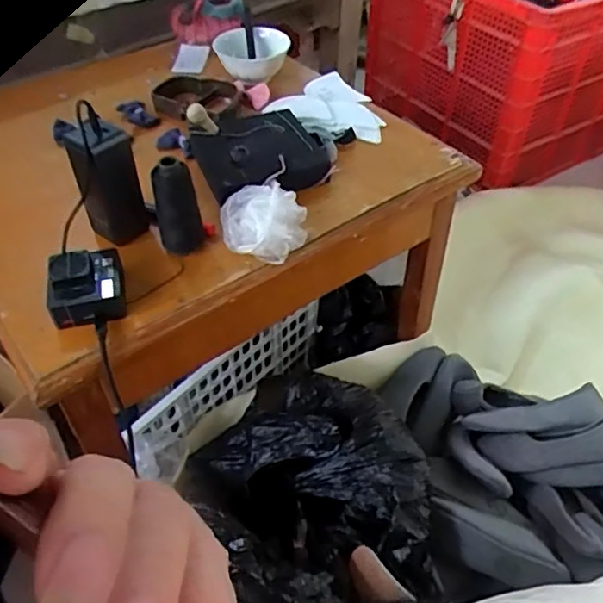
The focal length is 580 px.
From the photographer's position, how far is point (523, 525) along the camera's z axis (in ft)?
2.915

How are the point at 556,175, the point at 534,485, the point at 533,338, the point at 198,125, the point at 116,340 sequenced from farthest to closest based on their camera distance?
the point at 556,175
the point at 533,338
the point at 534,485
the point at 198,125
the point at 116,340

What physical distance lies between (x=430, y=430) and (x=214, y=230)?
0.546 metres

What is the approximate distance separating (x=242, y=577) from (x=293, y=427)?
9.35 inches

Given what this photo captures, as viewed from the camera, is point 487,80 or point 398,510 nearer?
point 398,510

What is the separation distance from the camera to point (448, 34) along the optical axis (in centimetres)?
147.9

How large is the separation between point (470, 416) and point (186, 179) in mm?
629

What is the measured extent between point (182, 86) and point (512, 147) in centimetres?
91.0

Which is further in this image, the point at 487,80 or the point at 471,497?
the point at 487,80

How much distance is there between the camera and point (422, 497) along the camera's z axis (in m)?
0.806

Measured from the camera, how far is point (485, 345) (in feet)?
4.264

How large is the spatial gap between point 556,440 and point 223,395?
563 millimetres

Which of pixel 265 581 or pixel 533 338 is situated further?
pixel 533 338

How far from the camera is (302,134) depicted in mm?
813

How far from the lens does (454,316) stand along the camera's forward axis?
1325mm

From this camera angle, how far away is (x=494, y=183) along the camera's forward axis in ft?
5.191

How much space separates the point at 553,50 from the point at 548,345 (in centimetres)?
72.8

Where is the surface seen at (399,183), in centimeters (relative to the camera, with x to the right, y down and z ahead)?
(12.5, -15.1, 74.1)

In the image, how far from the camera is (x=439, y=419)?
3.343 feet

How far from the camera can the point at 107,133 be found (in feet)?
2.189

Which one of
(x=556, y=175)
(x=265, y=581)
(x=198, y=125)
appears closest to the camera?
(x=265, y=581)

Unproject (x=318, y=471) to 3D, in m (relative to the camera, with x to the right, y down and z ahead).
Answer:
(0.025, 0.254, 0.868)

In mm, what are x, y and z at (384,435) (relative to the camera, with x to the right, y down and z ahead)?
(121, 195, 845)
